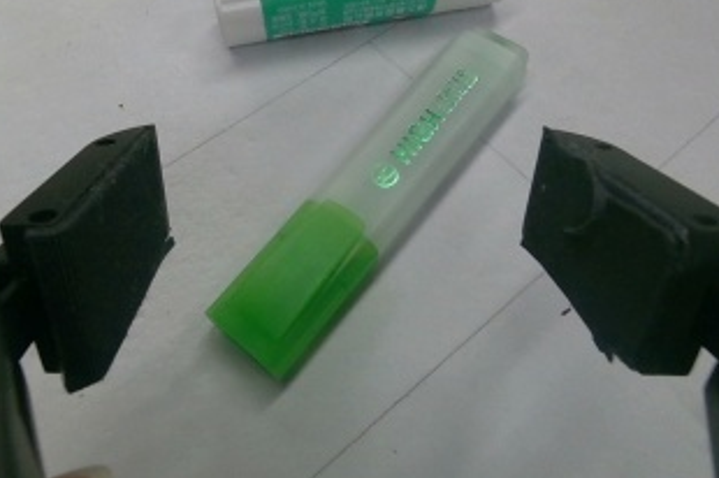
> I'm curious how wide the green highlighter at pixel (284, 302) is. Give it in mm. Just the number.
23
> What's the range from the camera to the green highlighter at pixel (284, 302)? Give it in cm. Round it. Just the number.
12
